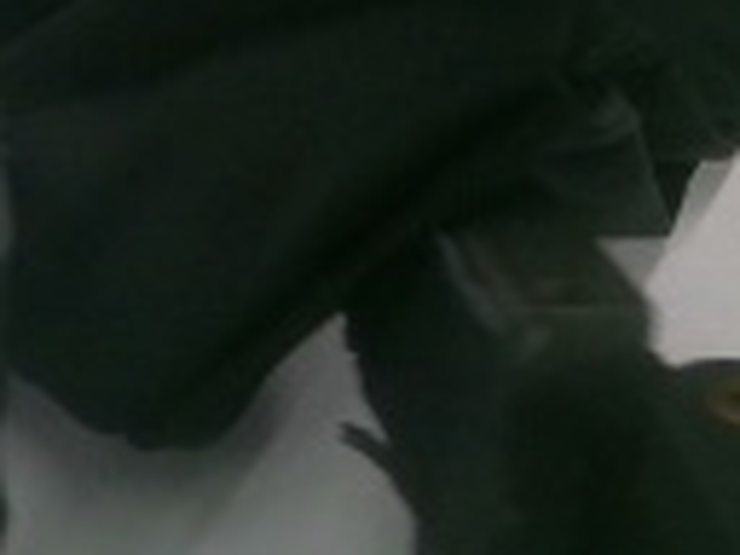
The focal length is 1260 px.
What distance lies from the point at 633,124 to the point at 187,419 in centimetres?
4.0

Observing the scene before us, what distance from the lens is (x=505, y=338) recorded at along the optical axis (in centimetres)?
7.7

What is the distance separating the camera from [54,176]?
91 millimetres

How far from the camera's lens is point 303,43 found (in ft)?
0.311

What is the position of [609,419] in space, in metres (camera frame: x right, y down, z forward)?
(0.013, 0.008, 0.078)

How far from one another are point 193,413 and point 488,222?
0.024 meters

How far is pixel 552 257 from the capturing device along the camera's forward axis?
8.5 cm

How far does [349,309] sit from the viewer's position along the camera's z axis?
0.313 ft

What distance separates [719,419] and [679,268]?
2.64 inches

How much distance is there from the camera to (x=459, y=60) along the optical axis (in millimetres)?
95

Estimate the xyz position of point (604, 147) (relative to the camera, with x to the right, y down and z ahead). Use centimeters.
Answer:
(1.7, -1.0, 9.8)

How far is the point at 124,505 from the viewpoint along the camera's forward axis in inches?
4.42

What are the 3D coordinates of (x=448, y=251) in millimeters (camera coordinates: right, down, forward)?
(5, -2, 85)

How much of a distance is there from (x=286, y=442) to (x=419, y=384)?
0.034m

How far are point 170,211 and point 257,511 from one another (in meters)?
0.036

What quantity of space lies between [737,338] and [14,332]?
7.7cm

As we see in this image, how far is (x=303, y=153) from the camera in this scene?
90 mm

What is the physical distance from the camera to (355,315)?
3.80 inches
